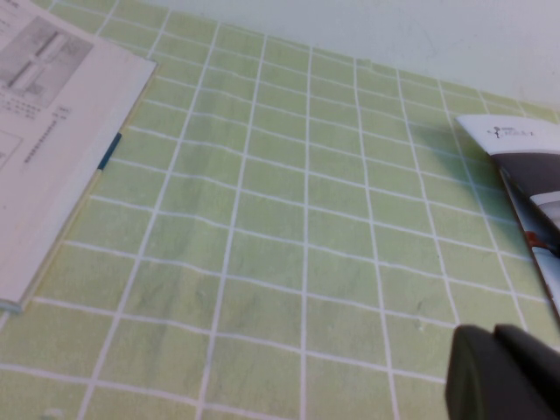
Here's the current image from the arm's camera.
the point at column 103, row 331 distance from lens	263 mm
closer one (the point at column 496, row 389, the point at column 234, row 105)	the point at column 496, row 389
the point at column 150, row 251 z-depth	306 mm
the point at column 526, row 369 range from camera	96 mm
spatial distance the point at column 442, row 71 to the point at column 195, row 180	344 mm
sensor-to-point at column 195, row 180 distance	359 mm
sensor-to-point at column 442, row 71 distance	575 mm
